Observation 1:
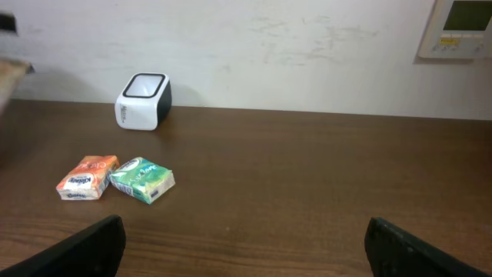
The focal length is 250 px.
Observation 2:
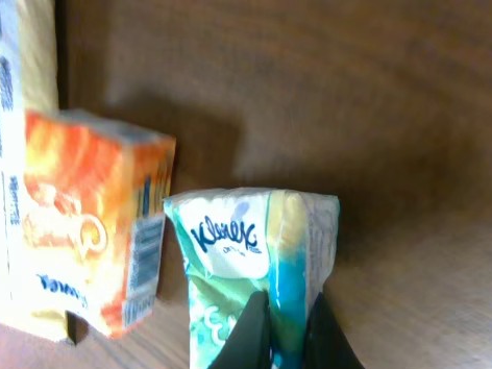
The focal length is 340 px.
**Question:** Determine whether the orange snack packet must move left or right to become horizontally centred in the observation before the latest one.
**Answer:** right

